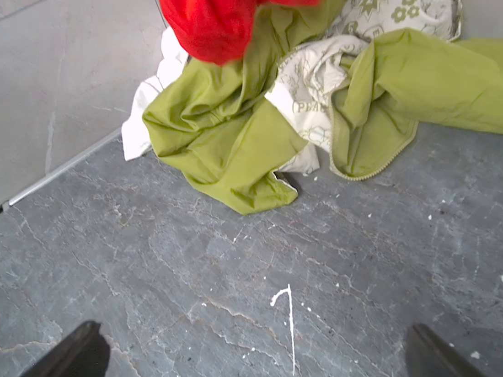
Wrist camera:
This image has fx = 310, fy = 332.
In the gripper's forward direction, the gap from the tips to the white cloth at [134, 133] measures 14.0 inches.
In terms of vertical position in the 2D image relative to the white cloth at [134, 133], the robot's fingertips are further down.
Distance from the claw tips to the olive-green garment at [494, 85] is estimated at 13.8 inches.
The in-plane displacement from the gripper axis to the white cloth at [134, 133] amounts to 6.7 inches left and 3.2 inches down.
